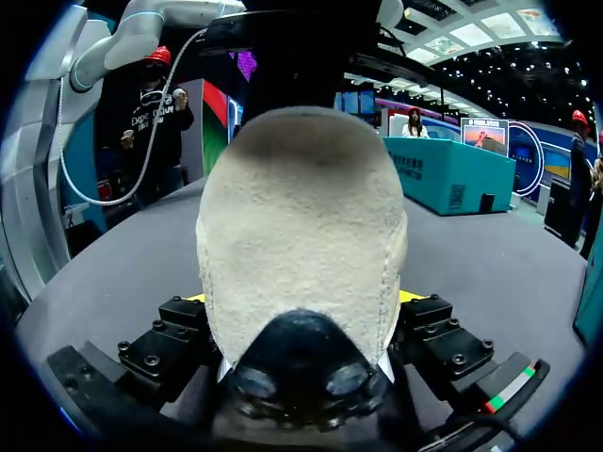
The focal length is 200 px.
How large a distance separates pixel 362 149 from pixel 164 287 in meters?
0.191

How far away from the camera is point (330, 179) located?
55 millimetres

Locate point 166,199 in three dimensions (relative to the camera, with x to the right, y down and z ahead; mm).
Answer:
(-361, -45, 428)

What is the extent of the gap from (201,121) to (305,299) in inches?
200.98

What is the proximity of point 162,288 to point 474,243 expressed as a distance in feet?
1.248

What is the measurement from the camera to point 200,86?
3.646 m

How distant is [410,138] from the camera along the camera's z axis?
0.390 m

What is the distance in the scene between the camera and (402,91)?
5.566 metres

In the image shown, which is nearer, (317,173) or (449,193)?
(317,173)

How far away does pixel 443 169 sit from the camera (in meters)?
0.291

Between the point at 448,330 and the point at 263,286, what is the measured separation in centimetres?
7.2

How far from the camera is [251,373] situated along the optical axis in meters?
0.042

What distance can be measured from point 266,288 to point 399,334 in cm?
6.5

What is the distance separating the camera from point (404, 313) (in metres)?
0.072

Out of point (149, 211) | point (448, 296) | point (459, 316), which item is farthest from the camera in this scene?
point (149, 211)

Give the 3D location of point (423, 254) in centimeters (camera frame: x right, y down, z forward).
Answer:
(13.5, 4.4, 19.7)

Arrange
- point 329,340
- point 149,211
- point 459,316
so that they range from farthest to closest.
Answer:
point 149,211 → point 459,316 → point 329,340

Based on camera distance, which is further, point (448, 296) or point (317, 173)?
point (448, 296)

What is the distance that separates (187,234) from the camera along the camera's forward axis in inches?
9.71

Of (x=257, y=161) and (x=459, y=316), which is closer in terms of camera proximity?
(x=257, y=161)

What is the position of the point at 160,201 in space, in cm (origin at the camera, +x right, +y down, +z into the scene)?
(-36.1, -3.6, 40.3)

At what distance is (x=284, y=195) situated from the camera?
5.5 cm

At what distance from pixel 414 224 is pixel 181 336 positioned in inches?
12.31
